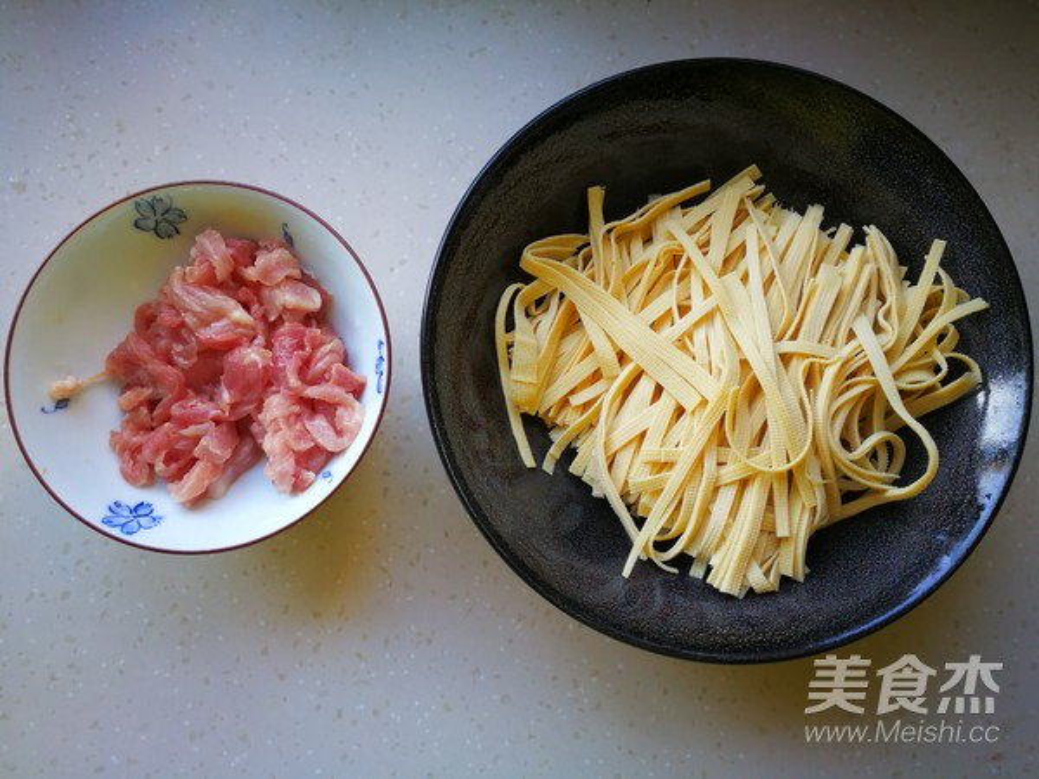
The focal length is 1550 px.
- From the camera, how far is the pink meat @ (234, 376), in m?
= 0.498
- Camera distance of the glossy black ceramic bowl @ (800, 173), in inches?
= 20.5
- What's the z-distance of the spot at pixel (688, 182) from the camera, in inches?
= 20.8
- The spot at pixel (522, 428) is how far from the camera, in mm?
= 511
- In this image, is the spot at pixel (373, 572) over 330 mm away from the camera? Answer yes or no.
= Yes.
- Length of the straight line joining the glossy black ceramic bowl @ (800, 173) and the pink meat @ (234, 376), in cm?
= 20.0
